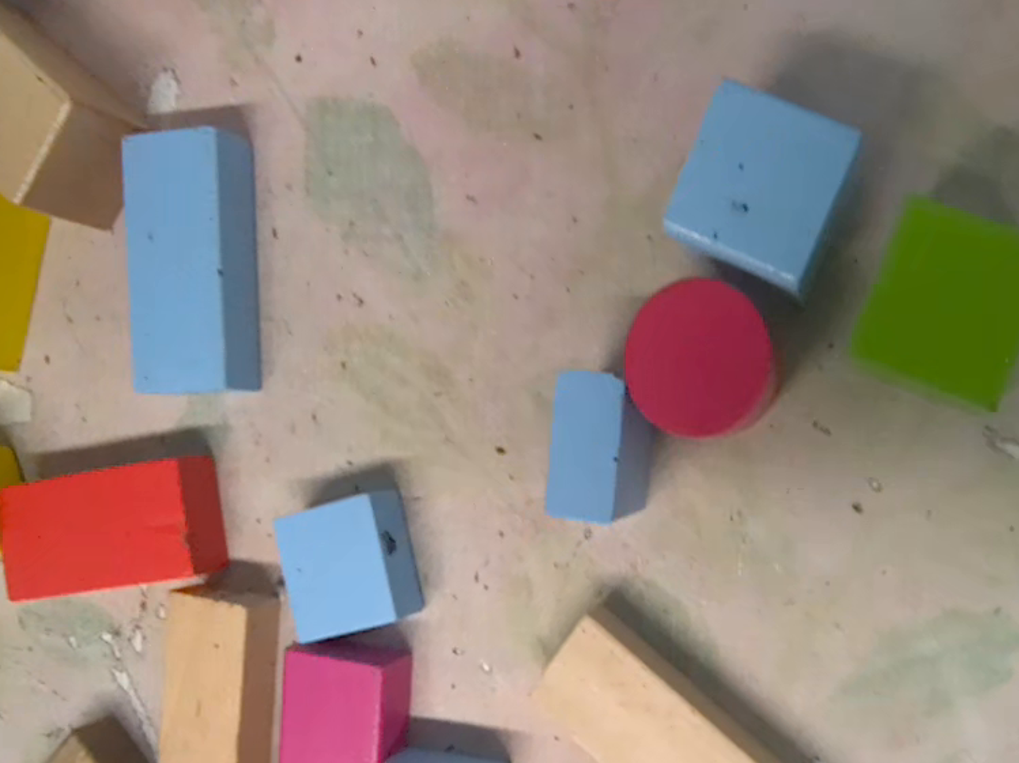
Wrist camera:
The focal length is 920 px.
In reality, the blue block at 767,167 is 3.0 cm wide.
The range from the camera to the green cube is 16.9 cm.
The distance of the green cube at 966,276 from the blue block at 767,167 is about 4.2 cm.
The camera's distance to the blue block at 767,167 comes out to 17.8 cm.
